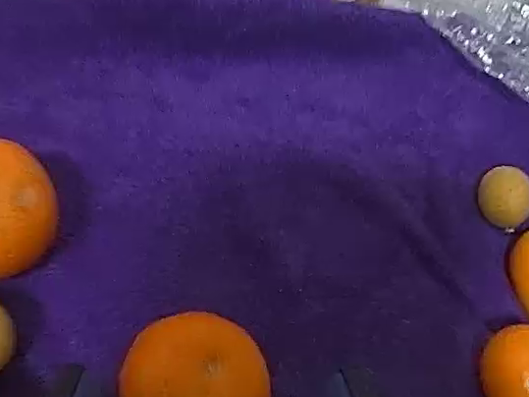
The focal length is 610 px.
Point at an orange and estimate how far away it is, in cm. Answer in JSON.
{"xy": [191, 377], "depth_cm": 14.5}
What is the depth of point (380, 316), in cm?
20.5
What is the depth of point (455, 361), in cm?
20.3
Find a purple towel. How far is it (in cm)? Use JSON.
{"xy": [268, 160], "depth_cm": 23.1}
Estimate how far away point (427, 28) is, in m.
0.268
